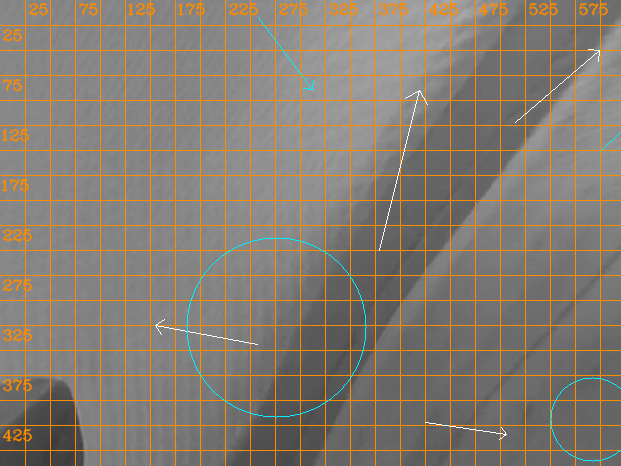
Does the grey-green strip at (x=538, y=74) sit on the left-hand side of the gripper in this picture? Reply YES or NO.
NO
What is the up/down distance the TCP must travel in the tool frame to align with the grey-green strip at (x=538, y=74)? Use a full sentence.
The TCP, moving up or down in the tool frame to center on the grey-green strip at (x=538, y=74), needs to go 4 centimetres up.
